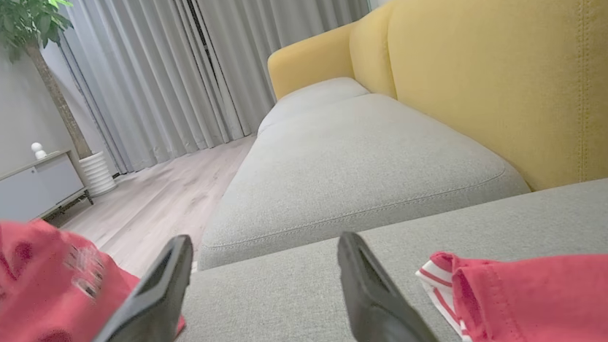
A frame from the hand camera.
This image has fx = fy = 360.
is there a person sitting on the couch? No, nobody is sitting on it.
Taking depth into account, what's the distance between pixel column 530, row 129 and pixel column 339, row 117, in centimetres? Roughly 61.6 centimeters in a straight line.
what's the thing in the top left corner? It's a potted plant with green leaves and a tall trunk.
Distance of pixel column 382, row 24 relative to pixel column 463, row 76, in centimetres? The distance is about 86.9 centimeters.
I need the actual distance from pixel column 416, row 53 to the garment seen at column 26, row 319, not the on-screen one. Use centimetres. Just about 114.2 centimeters.
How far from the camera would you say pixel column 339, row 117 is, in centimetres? I'd estimate 115.1 centimeters.
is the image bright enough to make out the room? Yes, the room is brightly lit and easy to make out.
